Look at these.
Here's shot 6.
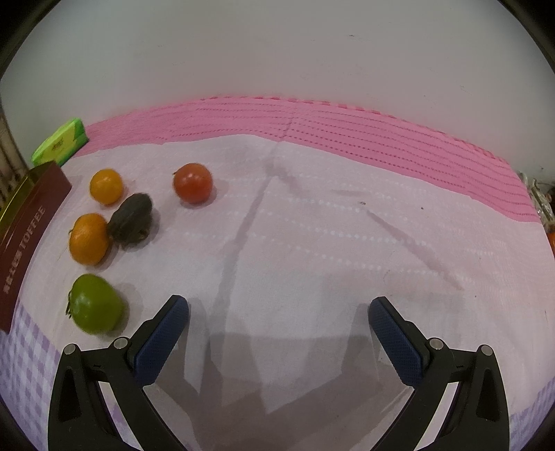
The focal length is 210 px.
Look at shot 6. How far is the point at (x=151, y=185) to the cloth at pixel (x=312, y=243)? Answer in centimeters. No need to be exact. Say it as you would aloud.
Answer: fifteen centimetres
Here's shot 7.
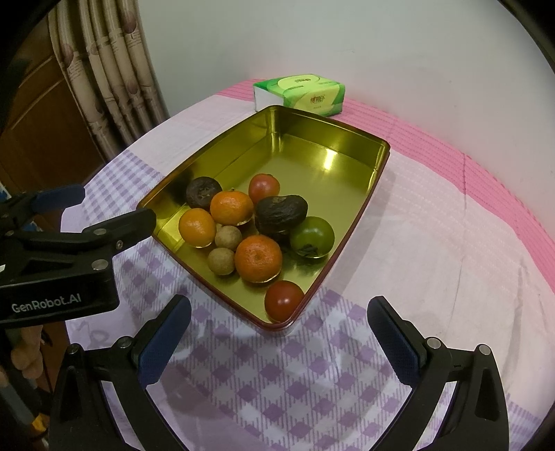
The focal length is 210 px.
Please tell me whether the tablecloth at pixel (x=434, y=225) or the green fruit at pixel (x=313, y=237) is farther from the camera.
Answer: the tablecloth
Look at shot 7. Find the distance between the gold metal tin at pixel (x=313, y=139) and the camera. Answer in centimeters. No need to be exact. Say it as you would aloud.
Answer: twenty-eight centimetres
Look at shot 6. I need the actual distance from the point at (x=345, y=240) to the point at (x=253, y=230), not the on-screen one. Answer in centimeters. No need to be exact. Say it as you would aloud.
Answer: six centimetres
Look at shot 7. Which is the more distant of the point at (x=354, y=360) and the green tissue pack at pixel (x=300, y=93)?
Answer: the green tissue pack at pixel (x=300, y=93)
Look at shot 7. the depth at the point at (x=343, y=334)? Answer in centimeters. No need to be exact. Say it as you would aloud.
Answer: fifteen centimetres
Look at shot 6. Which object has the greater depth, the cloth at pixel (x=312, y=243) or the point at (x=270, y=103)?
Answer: the point at (x=270, y=103)
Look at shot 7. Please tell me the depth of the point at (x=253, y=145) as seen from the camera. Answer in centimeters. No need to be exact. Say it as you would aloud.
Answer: twenty-eight centimetres
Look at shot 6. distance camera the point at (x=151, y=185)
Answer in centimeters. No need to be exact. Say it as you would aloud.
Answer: seventeen centimetres
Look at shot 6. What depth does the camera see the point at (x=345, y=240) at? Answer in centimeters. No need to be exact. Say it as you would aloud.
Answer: thirteen centimetres
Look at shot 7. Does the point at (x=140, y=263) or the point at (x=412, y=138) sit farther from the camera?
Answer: the point at (x=412, y=138)
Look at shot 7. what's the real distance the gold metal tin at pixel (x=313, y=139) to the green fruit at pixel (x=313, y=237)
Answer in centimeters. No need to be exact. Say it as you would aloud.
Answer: eighteen centimetres
